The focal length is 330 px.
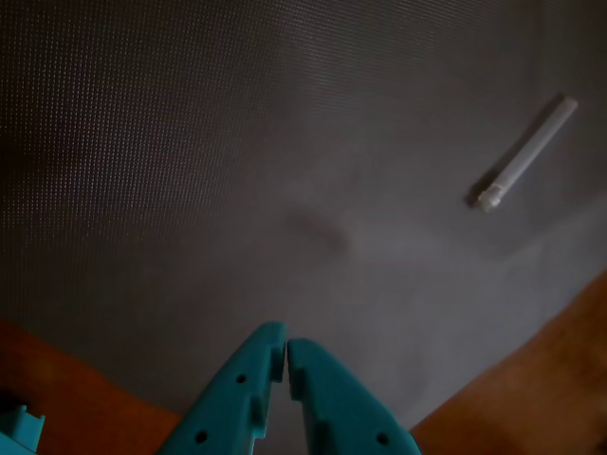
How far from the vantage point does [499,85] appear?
0.166m

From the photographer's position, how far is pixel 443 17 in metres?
0.145

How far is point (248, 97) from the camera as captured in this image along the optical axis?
14.4 centimetres

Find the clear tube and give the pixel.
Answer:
[526,154]

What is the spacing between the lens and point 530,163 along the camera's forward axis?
0.623 ft

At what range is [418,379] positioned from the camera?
0.262 m

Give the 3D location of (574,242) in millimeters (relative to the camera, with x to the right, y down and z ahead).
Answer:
(202, -5, 222)

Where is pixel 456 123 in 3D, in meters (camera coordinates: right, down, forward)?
(0.093, -0.065, 0.172)

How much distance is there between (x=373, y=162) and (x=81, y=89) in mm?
134

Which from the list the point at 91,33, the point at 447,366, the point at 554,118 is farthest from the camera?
the point at 447,366

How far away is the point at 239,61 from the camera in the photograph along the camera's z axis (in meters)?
0.136

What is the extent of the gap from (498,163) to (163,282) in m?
0.199

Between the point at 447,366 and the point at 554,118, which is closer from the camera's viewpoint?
the point at 554,118

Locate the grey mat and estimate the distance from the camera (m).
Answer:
(236, 142), 0.153 m

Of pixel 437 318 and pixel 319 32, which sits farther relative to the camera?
pixel 437 318

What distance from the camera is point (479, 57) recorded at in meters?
0.157

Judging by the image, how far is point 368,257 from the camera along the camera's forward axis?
0.651ft

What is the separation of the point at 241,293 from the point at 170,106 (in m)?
0.106

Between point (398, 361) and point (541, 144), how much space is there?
16.7cm
